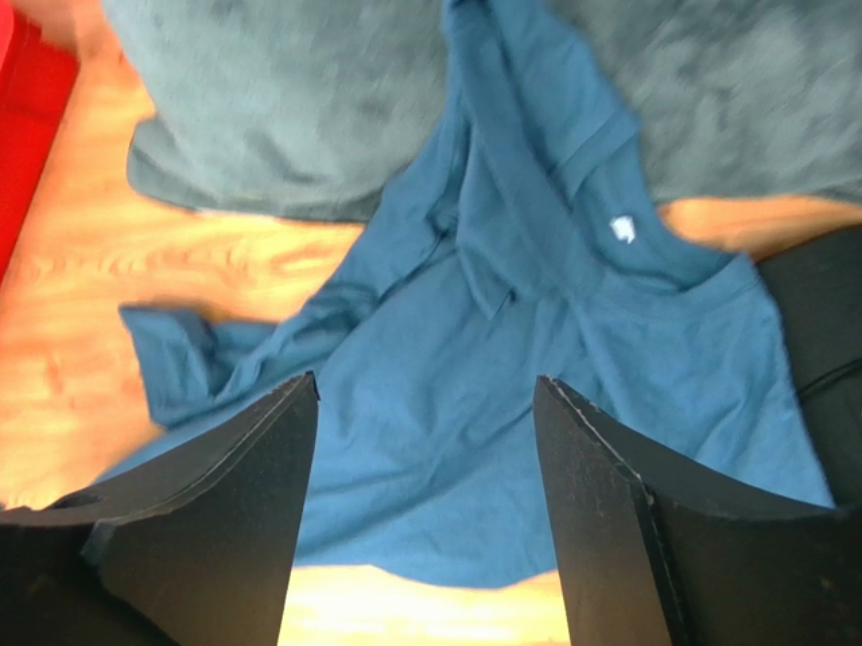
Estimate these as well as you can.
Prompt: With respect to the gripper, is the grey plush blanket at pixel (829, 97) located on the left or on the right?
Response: I'm going with right.

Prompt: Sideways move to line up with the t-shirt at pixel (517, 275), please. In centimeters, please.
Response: For the t-shirt at pixel (517, 275): 5.9 cm to the right.

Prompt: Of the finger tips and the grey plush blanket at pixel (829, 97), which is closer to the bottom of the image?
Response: The finger tips are closer to the bottom edge than the grey plush blanket at pixel (829, 97).

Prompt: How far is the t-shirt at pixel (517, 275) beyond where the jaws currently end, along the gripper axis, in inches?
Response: The t-shirt at pixel (517, 275): 7.0 in.

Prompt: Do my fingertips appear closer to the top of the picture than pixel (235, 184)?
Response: No.

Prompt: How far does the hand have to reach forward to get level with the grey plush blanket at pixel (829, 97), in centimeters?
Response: Roughly 16.7 cm ahead of the tips.

